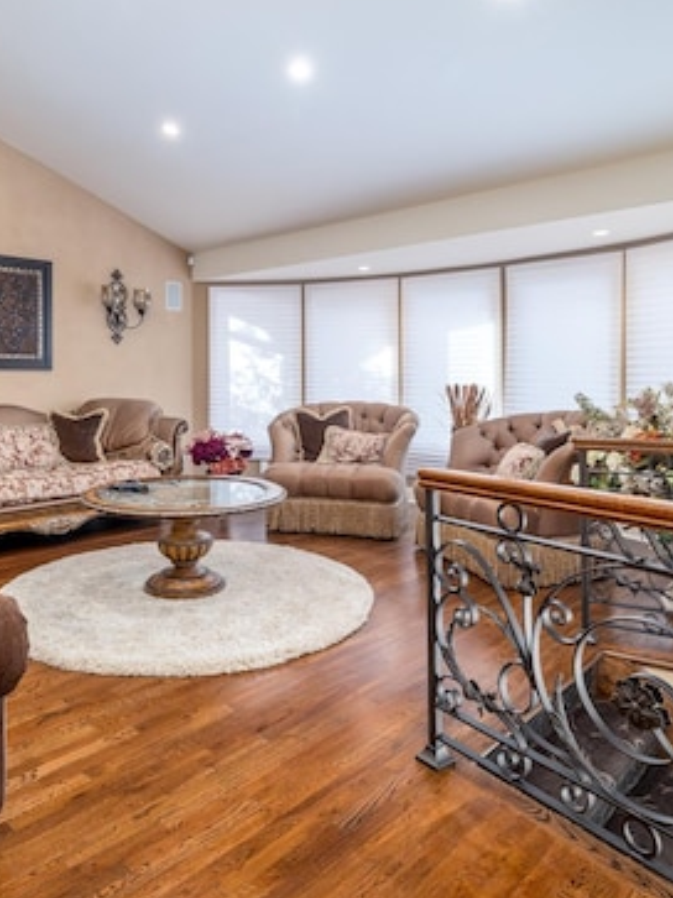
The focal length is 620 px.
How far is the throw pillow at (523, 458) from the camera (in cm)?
408.6
